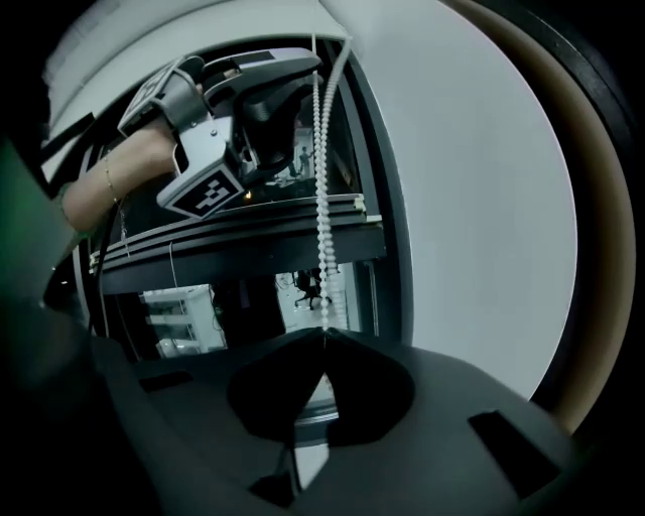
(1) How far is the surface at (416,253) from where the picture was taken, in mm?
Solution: 252 millimetres.
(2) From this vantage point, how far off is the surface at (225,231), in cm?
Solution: 25.5 centimetres.
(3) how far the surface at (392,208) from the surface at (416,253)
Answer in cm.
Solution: 9.5 centimetres.
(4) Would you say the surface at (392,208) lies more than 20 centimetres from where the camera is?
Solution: Yes.
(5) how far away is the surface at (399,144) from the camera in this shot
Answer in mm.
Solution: 236 millimetres.
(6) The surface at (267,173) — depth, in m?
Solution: 0.140 metres.
